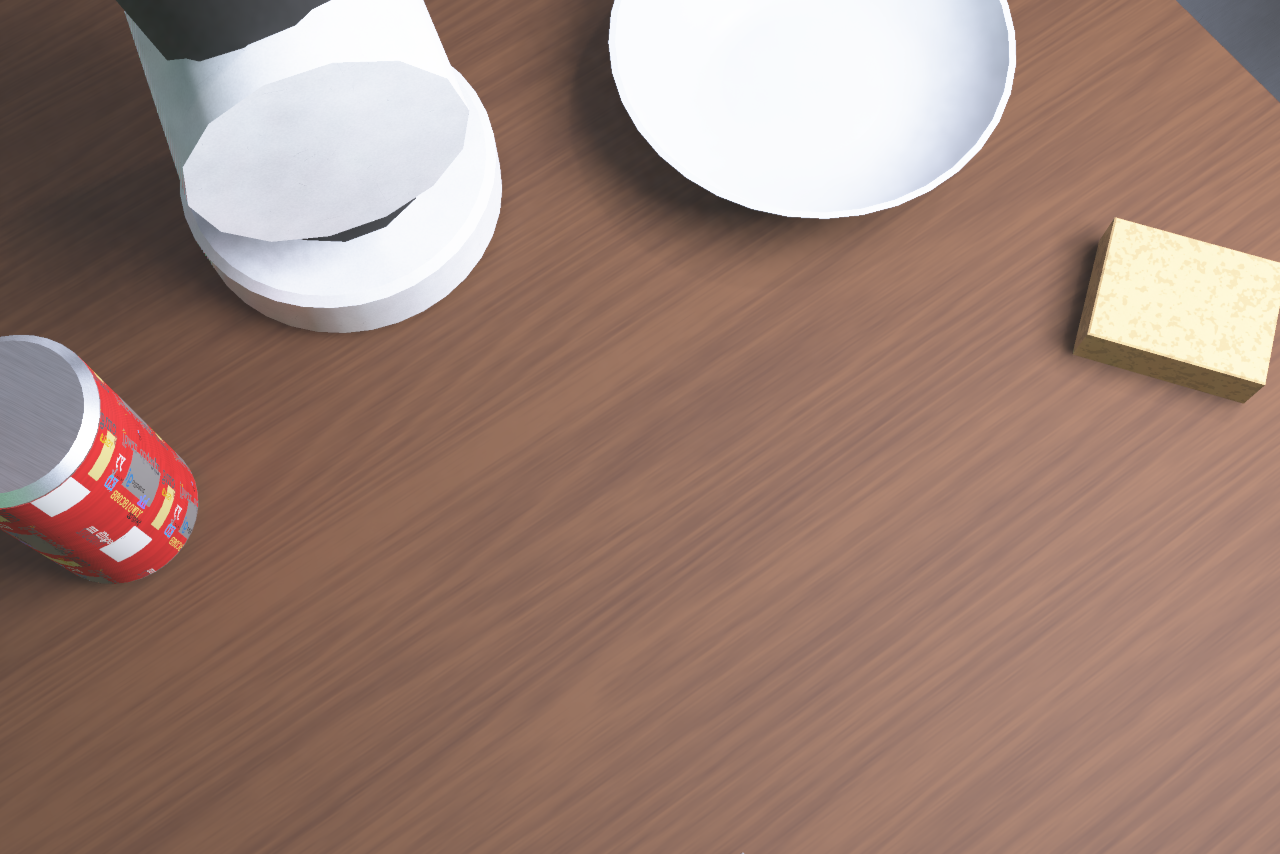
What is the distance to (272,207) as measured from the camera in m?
0.527

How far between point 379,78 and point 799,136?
243 mm

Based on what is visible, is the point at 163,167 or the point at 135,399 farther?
the point at 163,167

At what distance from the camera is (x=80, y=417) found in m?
0.485

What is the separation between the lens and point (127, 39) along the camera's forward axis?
68.3 centimetres

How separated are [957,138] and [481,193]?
0.220 metres

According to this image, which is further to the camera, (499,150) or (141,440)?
(499,150)

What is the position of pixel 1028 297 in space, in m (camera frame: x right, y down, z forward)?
(0.179, -0.060, 0.632)

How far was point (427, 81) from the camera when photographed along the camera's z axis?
49.4 centimetres

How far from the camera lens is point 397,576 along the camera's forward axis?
0.590 metres

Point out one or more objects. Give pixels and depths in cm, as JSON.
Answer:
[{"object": "can", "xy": [85, 469], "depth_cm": 48.8}, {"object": "bowl", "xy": [814, 95], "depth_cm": 66.5}]

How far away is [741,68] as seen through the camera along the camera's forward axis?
26.39 inches

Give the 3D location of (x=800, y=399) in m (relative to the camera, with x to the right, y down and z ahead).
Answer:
(0.072, -0.012, 0.616)

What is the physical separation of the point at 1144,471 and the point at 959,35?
224 mm

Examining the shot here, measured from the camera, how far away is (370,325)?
2.034 feet

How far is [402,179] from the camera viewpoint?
545 mm

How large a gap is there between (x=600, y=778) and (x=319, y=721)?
0.119m
